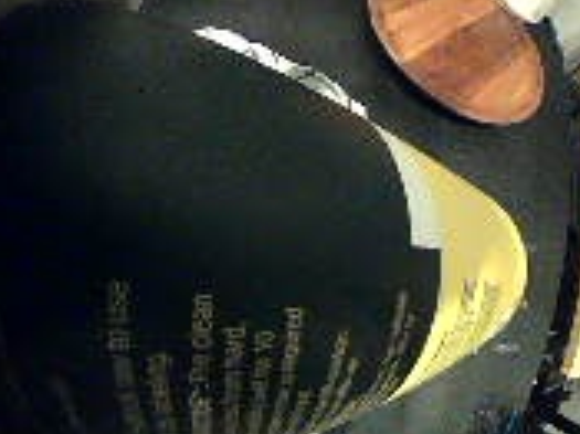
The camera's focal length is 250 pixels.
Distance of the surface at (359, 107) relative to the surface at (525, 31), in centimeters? 31.1
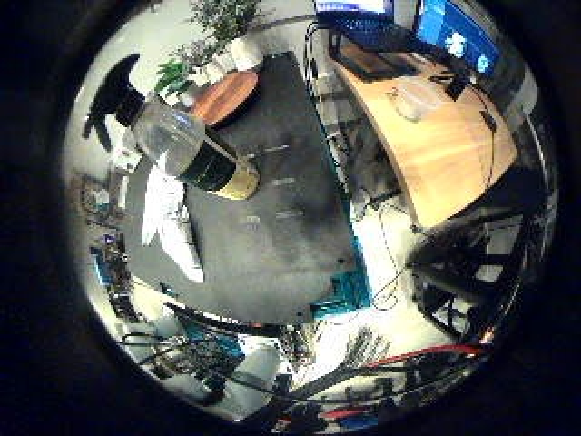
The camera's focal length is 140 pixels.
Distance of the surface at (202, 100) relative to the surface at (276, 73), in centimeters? 28.0
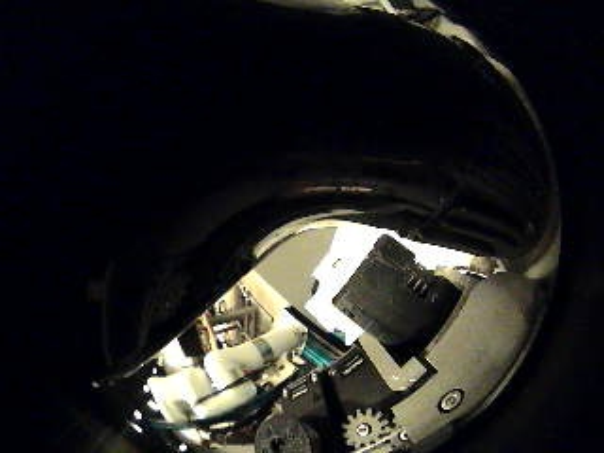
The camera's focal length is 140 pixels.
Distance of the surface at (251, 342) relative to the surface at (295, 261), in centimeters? 30.7
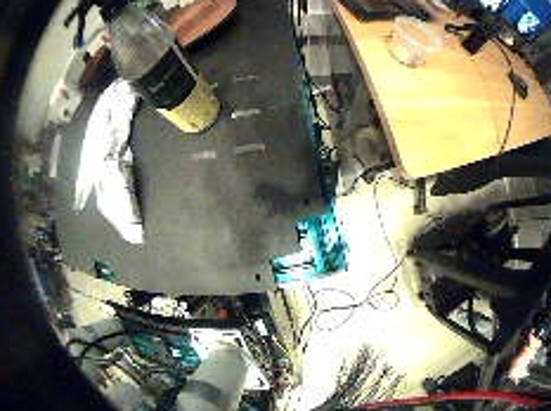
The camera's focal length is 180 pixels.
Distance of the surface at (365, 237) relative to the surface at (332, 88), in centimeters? 106.3
